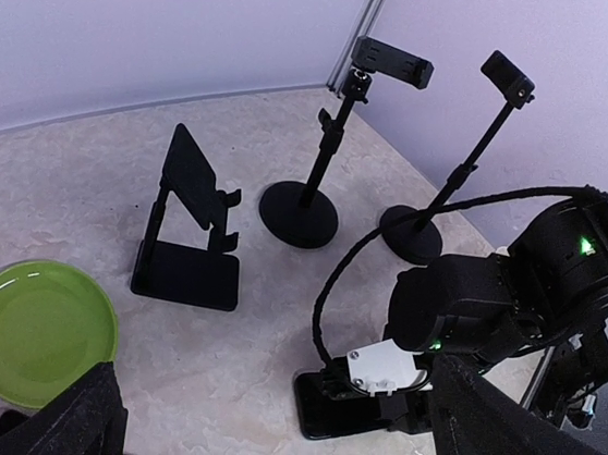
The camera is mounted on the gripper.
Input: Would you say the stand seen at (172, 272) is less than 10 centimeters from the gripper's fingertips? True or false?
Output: False
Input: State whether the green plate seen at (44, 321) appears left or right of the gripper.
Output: Left
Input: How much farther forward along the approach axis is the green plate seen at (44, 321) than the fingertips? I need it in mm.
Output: Around 164 millimeters
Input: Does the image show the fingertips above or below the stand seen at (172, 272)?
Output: Below
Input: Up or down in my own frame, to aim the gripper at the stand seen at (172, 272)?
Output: Down
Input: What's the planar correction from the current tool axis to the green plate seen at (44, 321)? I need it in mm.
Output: Left by 217 millimeters / down by 158 millimeters
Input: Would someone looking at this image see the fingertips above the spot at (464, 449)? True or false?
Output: True
